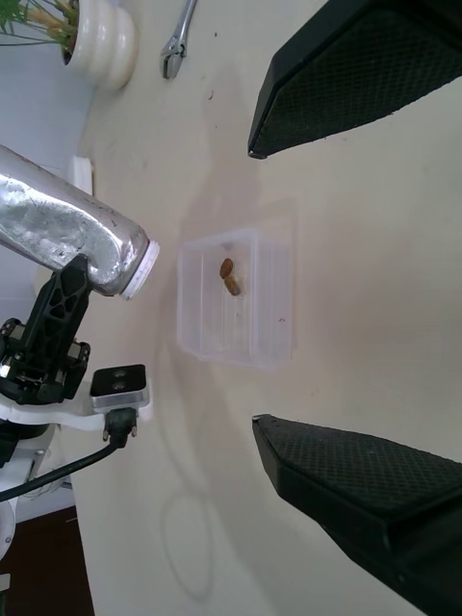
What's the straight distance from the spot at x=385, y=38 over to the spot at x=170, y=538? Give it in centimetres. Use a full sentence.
Measured point to point, the spot at x=385, y=38 and the spot at x=170, y=538 are 49.4 centimetres apart.
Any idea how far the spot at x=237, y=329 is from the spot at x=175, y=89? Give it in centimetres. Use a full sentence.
Taking depth into account, the spot at x=237, y=329 and the spot at x=175, y=89 are 28.2 centimetres apart.
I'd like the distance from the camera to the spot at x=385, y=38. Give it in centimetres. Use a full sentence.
From where the picture was taken, the spot at x=385, y=38 is about 6.1 centimetres away.
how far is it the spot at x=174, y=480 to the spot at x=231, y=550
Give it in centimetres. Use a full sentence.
Measured in 3D, the distance from the spot at x=174, y=480 to the spot at x=231, y=550 is 10.7 centimetres.
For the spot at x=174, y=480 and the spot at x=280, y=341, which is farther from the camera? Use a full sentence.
Of the spot at x=174, y=480 and the spot at x=280, y=341, the one with the larger depth is the spot at x=174, y=480.
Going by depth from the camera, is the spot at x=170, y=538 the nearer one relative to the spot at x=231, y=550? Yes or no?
no
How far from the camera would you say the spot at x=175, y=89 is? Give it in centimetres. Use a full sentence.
In this image, the depth of the spot at x=175, y=89 is roughly 41.8 centimetres.
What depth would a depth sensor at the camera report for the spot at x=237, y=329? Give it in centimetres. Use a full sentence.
By my estimate, the spot at x=237, y=329 is 33.3 centimetres from the camera.
